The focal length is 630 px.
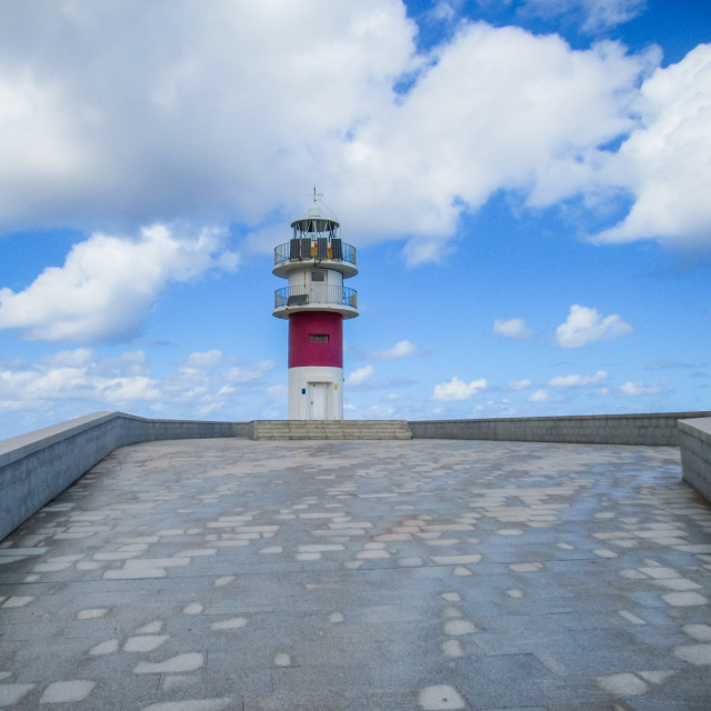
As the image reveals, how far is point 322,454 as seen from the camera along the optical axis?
44.2 ft

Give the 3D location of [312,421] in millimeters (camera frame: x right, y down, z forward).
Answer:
(-1514, 2341, 22203)

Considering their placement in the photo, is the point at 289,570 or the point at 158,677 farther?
the point at 289,570

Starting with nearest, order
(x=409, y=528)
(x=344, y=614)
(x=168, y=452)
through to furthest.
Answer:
(x=344, y=614) → (x=409, y=528) → (x=168, y=452)

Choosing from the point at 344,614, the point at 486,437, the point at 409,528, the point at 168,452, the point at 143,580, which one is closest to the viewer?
the point at 344,614

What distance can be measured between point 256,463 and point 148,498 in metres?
3.99

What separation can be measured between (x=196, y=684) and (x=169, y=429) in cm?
1989

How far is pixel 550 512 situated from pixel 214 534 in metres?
3.34

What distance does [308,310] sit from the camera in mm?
26703

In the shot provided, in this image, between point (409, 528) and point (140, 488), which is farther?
point (140, 488)

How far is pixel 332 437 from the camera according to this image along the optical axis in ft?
70.2

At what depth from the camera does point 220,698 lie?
265cm

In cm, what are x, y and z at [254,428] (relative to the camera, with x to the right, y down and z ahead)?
(-342, 248, 2136)

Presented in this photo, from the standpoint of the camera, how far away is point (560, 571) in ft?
14.4

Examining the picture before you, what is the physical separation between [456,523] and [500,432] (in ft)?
43.3

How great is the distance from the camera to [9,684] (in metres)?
2.82

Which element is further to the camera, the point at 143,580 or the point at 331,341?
the point at 331,341

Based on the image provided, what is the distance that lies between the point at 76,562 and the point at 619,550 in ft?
13.9

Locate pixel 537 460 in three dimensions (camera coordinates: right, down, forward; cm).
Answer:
(331, 191, 1144)

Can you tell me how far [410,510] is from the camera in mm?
6559

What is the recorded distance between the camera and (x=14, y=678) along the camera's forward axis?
288 centimetres

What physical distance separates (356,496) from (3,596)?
4140 millimetres

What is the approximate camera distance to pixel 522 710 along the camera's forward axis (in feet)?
8.43
